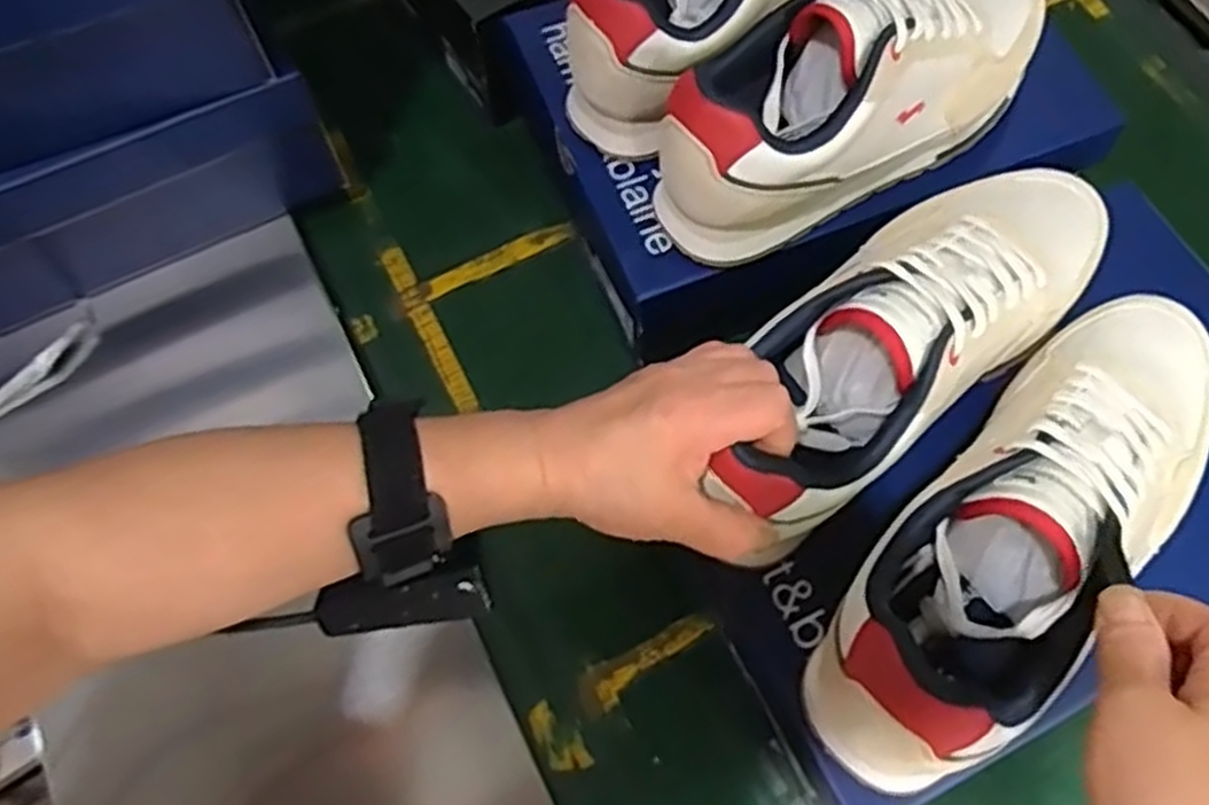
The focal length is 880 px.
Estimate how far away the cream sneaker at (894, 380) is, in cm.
43.8
